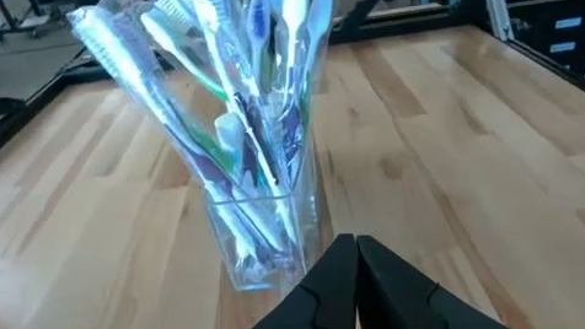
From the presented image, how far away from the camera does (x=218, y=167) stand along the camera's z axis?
238mm

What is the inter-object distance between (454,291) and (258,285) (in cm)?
12.3

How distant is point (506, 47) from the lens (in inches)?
20.17

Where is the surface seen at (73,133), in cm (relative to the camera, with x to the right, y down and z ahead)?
(-26.3, -3.7, 49.5)

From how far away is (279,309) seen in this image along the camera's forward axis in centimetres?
6.5

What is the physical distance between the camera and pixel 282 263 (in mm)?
268

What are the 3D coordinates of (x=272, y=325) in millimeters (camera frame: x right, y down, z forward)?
(-3, 25, 59)

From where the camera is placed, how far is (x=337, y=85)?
1.616 ft

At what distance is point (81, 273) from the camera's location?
297mm

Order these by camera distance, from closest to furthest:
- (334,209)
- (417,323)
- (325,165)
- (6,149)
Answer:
(417,323), (334,209), (325,165), (6,149)

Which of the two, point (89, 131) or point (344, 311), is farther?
point (89, 131)

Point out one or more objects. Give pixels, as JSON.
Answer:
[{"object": "station", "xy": [242, 125]}]

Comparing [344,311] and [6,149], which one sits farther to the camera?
[6,149]

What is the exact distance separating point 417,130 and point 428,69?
0.146 meters

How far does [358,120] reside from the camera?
41.4 cm

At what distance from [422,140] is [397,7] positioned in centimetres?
44.4

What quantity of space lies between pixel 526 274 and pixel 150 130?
0.401m

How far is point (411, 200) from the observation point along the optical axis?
303 mm
